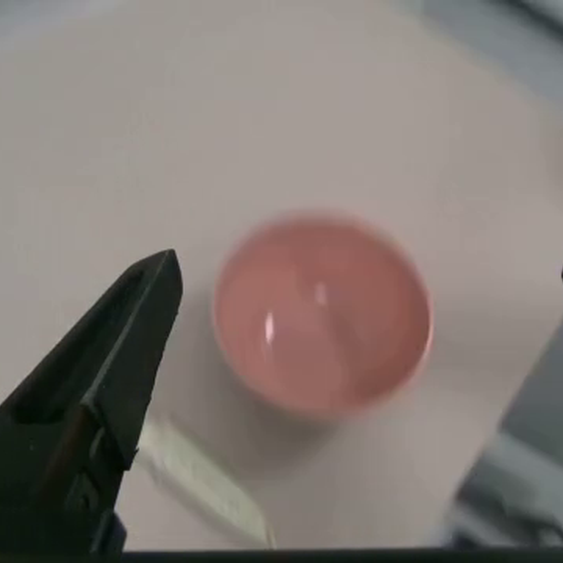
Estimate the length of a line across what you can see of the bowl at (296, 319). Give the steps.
Real span ≈ 14.7 cm
Endpoints: (213, 319), (430, 319)
Apparent span = 430 - 213 = 217 px
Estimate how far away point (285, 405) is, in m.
0.33
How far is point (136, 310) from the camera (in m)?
0.10
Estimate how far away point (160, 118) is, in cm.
50.5
